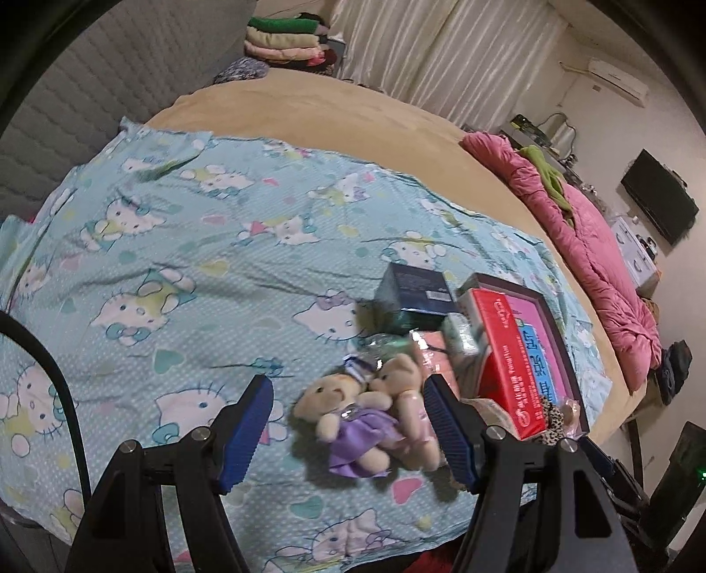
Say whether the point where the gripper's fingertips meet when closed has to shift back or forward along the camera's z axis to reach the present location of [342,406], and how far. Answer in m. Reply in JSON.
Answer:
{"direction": "forward", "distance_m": 0.070}

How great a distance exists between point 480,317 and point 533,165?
1.089m

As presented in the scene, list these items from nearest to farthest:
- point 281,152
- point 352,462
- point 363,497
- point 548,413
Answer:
point 352,462 → point 363,497 → point 548,413 → point 281,152

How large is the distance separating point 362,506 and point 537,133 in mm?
3766

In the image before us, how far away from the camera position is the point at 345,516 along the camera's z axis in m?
0.185

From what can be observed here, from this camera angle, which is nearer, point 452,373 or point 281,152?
point 452,373

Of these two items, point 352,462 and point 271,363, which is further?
point 271,363

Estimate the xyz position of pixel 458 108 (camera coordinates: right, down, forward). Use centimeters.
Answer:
(118.4, -219.3, 219.1)

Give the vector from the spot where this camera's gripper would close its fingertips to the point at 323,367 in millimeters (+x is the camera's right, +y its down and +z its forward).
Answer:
(-26, 24, 131)

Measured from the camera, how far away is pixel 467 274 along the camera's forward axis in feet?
1.480

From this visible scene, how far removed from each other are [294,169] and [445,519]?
1.905ft

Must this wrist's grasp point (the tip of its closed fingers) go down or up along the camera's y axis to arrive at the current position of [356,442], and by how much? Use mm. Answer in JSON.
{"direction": "down", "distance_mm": 63}

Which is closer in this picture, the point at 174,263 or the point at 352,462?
the point at 352,462

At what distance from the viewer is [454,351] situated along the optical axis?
0.812 feet

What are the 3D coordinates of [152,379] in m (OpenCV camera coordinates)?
(-0.173, 0.062, 0.184)

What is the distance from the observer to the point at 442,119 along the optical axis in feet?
4.521

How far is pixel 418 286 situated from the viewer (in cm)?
29.4

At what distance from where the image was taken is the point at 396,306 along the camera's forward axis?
275 millimetres

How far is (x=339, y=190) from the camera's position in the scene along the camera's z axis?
45.8cm

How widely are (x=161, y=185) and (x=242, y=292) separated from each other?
25.2 cm

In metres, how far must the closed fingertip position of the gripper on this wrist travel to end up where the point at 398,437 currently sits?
0.088

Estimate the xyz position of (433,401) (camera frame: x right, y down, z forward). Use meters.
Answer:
(0.034, 0.039, 0.104)

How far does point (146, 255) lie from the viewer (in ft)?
0.804

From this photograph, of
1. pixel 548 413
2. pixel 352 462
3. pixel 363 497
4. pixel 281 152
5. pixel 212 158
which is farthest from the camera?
pixel 281 152

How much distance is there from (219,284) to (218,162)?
283 mm

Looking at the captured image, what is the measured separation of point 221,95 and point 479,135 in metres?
1.096

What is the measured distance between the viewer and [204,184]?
35.6cm
